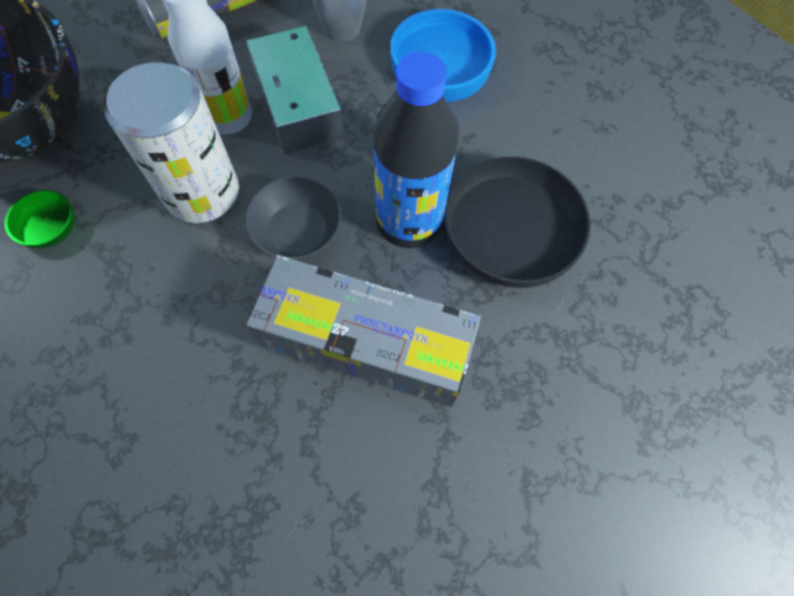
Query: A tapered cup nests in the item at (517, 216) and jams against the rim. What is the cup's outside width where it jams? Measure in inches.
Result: about 4.6 in
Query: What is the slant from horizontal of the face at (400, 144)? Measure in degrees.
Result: about 65°
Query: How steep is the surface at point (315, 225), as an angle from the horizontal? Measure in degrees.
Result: about 0°
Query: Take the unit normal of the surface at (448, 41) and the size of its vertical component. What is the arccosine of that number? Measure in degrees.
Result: about 0°
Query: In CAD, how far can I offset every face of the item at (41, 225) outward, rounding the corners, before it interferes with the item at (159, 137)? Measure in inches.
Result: about 2.9 in
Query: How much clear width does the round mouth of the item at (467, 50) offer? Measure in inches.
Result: about 3.7 in
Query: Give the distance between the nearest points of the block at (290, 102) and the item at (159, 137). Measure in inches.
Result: about 1.9 in
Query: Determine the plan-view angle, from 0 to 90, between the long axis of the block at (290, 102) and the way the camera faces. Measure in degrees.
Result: about 23°
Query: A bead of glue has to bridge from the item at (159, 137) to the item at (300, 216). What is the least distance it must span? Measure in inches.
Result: about 0.9 in
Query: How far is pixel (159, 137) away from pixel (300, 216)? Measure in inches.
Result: about 5.5 in
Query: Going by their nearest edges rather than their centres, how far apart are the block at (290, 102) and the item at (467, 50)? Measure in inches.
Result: about 2.8 in
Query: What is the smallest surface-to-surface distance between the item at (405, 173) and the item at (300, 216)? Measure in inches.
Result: about 1.2 in
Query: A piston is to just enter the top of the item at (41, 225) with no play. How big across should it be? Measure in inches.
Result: about 2.0 in
